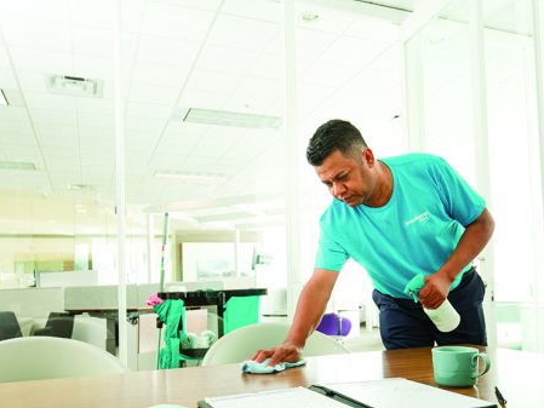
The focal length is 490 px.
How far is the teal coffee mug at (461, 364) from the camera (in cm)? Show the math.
Edge pixels: (432, 367), (490, 367)
True size ≈ 12.6 cm
Apparent size = 490 - 432 = 58 px
Distance from the camera = focal length · true size / apparent size = 490 · 12.6 / 58 = 106.4 cm
